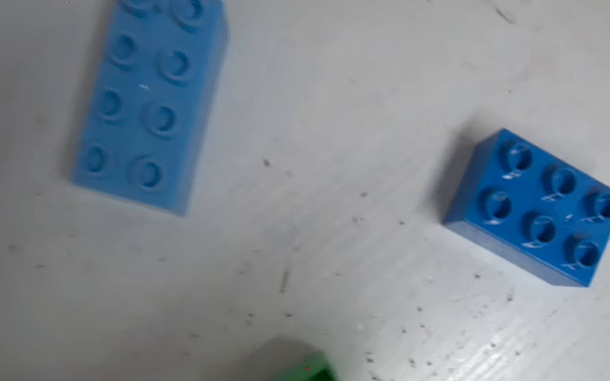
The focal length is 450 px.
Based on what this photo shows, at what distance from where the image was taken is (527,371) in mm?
158

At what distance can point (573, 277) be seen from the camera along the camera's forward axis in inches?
5.70

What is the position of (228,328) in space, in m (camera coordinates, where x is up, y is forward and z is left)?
(-0.045, 0.154, 0.027)

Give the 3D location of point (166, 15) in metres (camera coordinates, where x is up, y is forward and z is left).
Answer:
(0.049, 0.151, 0.043)

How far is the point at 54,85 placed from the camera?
0.538 ft

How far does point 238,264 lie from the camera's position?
0.158 metres

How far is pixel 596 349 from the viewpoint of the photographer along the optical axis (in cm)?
16.1

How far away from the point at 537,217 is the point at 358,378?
0.078 metres

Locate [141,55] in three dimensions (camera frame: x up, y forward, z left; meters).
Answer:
(0.037, 0.147, 0.050)

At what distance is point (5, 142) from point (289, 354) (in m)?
0.118

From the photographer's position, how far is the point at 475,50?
17.6cm

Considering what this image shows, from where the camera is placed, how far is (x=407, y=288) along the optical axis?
0.160 meters

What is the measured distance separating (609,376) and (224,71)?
176mm

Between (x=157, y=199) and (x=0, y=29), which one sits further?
(x=0, y=29)

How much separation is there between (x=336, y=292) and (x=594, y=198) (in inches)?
3.50

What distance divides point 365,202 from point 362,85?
40mm

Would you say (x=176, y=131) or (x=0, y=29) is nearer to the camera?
(x=176, y=131)

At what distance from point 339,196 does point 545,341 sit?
0.298 feet

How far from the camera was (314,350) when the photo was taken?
154 mm

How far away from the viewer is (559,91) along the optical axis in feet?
0.575

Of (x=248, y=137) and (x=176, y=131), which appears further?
(x=248, y=137)
